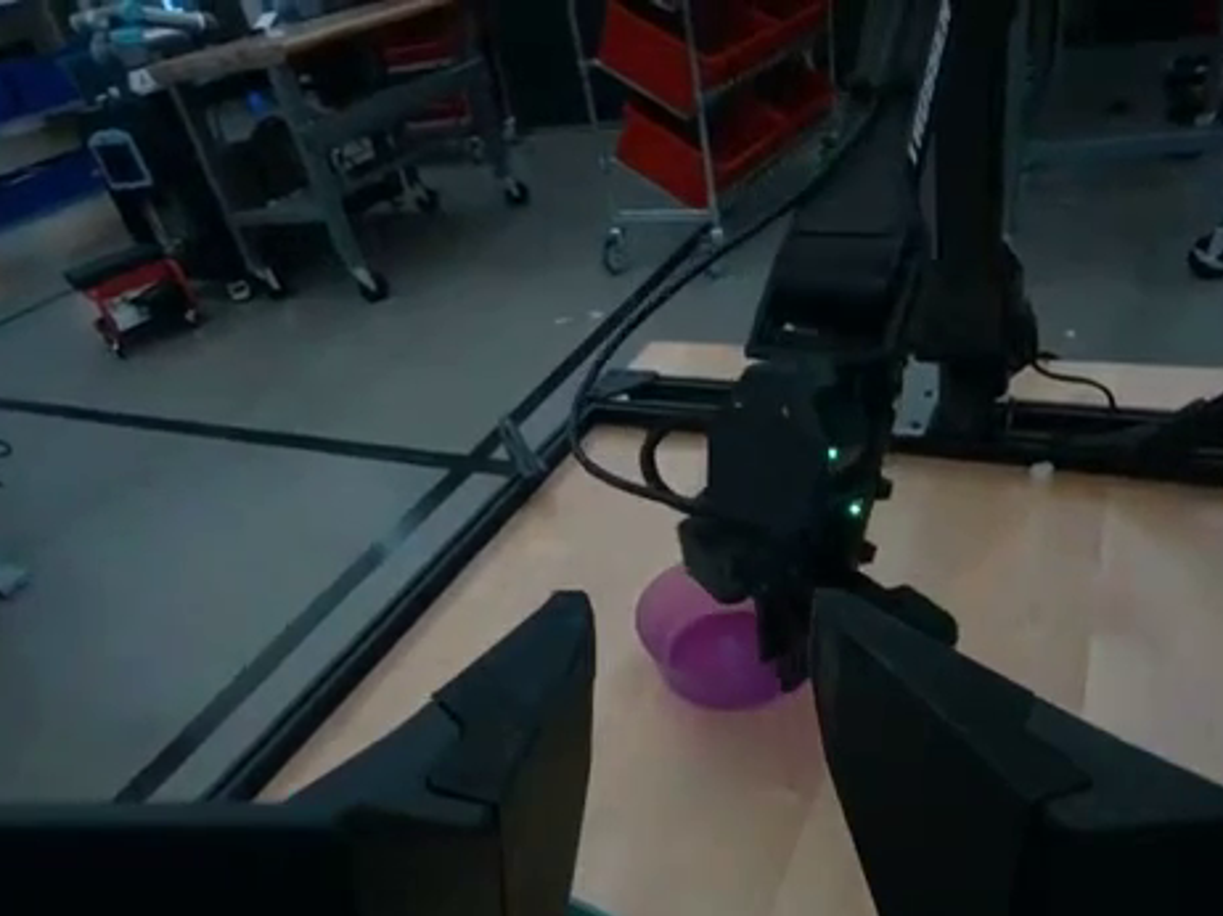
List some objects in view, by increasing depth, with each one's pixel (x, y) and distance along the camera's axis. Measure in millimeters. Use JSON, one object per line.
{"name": "red storage bin", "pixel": [657, 146], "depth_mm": 3109}
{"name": "red rolling stool", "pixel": [141, 289], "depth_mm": 3667}
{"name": "blue storage bin", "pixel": [41, 83], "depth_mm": 5008}

